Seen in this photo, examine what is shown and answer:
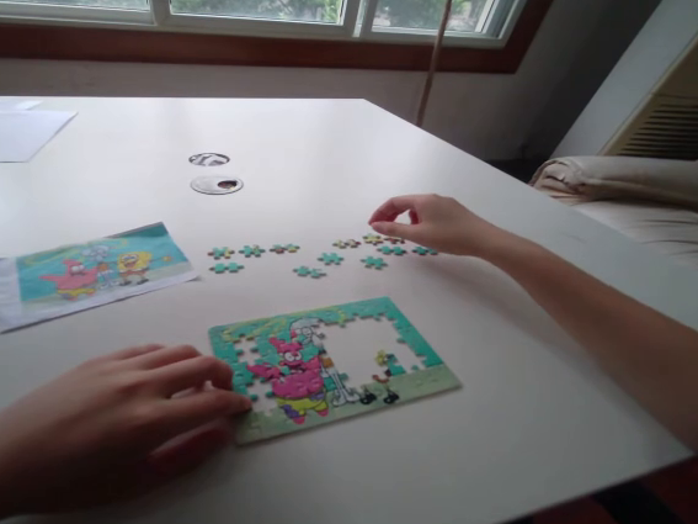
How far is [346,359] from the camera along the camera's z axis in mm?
279

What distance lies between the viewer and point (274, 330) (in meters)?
0.288

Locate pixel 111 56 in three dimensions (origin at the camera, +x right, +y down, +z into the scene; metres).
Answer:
(-0.804, -0.923, 1.088)

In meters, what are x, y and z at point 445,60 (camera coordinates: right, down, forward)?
(0.414, -1.166, 1.599)

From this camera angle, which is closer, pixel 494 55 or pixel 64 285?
pixel 64 285

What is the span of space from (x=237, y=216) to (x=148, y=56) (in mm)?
811

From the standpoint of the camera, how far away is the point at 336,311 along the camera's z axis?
1.035 ft

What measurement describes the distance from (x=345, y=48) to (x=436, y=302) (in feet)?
5.155

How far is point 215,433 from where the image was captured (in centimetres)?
21.5

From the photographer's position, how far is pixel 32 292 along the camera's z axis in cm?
28.0

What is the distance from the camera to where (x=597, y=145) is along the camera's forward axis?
170.7cm

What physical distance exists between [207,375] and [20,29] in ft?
5.071

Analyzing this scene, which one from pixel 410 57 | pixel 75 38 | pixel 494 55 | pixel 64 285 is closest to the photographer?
pixel 64 285

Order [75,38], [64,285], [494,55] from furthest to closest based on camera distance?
[494,55], [75,38], [64,285]

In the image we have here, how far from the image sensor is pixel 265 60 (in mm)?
1294

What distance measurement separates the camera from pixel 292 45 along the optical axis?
1292mm

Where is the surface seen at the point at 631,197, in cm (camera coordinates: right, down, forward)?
(96.6, -30.9, 144.2)

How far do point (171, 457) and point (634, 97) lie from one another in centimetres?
208.7

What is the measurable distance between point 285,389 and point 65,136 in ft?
4.227

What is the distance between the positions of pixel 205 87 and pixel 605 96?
1657 mm

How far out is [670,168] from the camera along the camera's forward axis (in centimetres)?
148.7

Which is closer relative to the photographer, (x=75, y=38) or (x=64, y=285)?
(x=64, y=285)

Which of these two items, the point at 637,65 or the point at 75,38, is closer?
the point at 75,38
